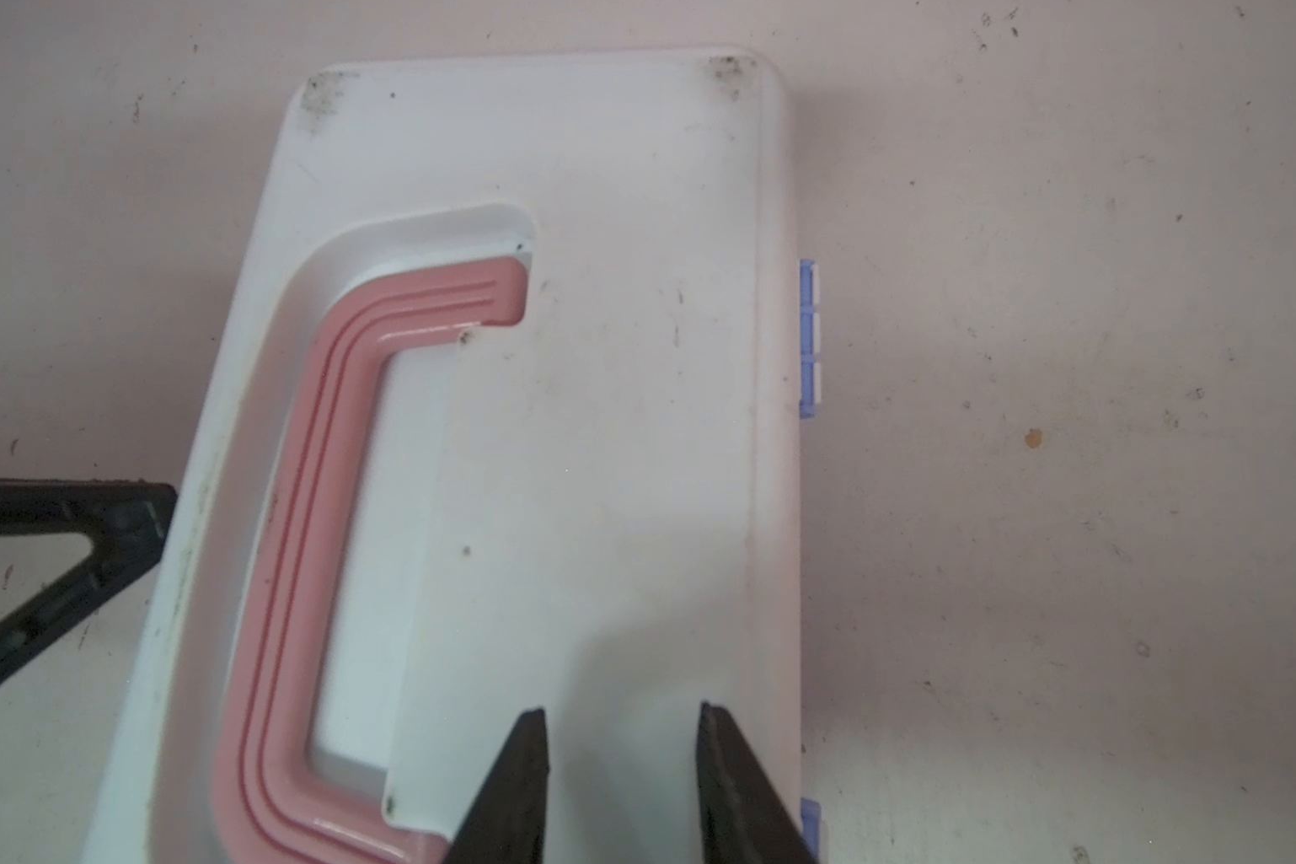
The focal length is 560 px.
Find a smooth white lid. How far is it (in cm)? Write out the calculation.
Position in the image: (581, 439)
Edges: (183, 477), (799, 504)
Span in the image = √((799 - 183)² + (504 - 477)²) = 617 px
Actual span ≈ 13.5 cm
Distance from the camera = focal length × actual span / span in the image = 560 × 13.5 / 617 = 12.3 cm
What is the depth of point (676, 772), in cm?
9.7
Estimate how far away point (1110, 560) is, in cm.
21.2
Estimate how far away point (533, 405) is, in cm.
12.0
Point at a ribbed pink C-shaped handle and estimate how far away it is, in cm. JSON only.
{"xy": [292, 544], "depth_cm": 12.4}
